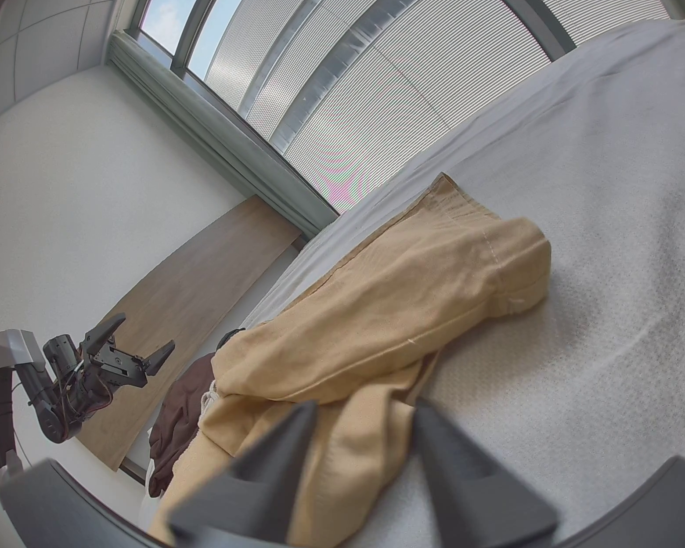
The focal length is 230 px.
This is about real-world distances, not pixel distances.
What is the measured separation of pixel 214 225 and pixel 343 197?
2.398ft

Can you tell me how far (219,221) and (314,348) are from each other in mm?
1293

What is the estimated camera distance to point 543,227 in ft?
0.295

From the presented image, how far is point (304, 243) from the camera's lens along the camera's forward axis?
1.431 meters

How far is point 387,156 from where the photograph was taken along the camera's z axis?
1059 millimetres

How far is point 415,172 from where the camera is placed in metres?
0.507

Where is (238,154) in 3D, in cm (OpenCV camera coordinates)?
(-60.4, -68.2, 116.7)

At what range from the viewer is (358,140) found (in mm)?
1062

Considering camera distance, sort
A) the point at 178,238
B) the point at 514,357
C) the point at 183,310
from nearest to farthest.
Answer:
1. the point at 514,357
2. the point at 183,310
3. the point at 178,238

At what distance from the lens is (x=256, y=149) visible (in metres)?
1.156

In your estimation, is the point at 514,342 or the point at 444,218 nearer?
the point at 514,342

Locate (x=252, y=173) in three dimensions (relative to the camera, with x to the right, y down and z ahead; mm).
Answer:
(-534, -589, 1238)

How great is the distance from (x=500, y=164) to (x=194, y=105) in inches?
63.55

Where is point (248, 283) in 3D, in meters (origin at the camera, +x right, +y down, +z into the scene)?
(-0.473, 0.045, 1.104)

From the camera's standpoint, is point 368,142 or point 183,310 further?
point 368,142

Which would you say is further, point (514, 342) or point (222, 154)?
point (222, 154)

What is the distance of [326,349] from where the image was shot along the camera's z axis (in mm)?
82

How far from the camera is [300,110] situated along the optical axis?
1.068 meters

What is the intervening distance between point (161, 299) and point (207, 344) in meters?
0.280

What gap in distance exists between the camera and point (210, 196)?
49.00 inches

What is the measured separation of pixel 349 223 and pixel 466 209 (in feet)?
1.715

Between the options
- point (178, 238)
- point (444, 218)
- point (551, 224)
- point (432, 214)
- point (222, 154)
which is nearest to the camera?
point (551, 224)

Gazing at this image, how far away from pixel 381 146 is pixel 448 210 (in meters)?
1.028
